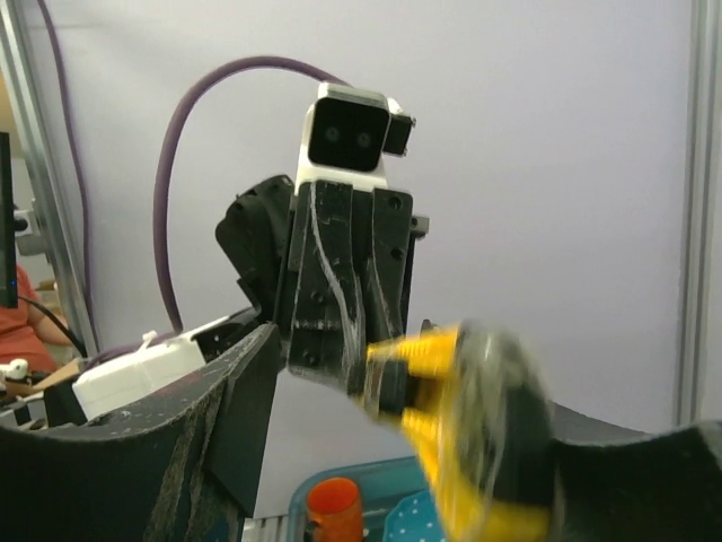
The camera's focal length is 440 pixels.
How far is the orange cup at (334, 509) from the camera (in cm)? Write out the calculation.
Real size ~ 8.8 cm
Edges: (307, 509), (361, 509)
Size in the image = 361 - 307 = 54 px
Distance = focal length * real size / size in the image = 440 * 8.8 / 54 = 71.7 cm
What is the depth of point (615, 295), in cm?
77.4
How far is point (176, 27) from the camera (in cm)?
61.6
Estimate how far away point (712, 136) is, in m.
0.706
